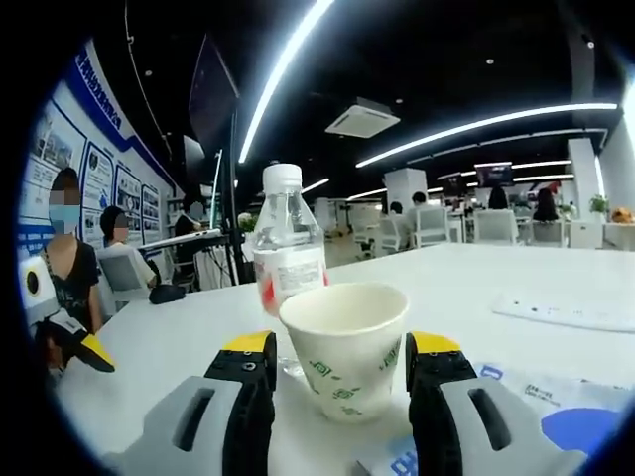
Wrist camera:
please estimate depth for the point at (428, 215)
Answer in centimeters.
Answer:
289.7 cm
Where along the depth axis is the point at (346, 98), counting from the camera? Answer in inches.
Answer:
108.7 in
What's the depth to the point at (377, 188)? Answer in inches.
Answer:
212.8 in
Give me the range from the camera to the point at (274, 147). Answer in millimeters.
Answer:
4261 mm
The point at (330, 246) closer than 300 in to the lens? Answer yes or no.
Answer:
yes
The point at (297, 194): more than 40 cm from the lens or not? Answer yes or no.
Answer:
no
